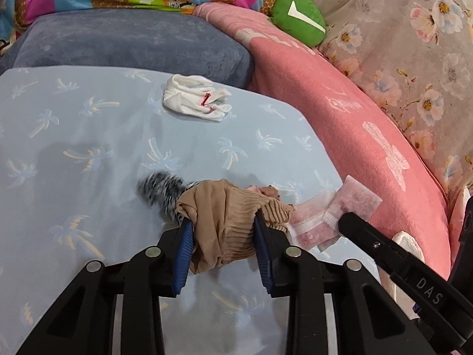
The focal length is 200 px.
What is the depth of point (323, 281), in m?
0.064
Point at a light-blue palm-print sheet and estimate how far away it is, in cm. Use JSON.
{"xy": [51, 160], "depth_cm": 15.8}
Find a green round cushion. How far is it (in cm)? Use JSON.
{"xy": [295, 13], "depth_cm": 85.6}
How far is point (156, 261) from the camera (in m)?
0.072
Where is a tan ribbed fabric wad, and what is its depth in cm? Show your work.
Pixel: (221, 210)
Endpoints: (222, 179), (248, 257)
Size in the image = √((248 - 222)² + (257 - 179)²) = 82 px
Real size ≈ 5.1 cm
Depth = focal length · real size / size in the image = 200 · 5.1 / 82 = 12.4 cm
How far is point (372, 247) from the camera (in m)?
0.103
